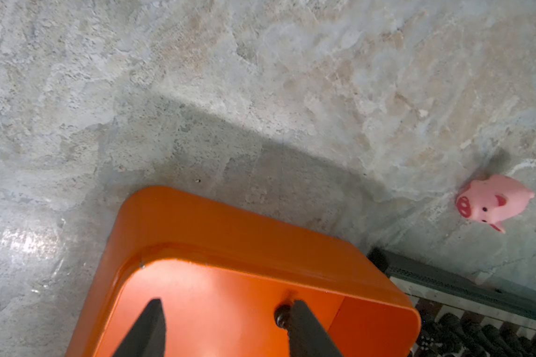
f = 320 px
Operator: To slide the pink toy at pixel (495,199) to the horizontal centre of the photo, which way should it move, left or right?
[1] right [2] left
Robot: 2
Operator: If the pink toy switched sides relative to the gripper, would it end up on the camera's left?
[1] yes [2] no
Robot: 1
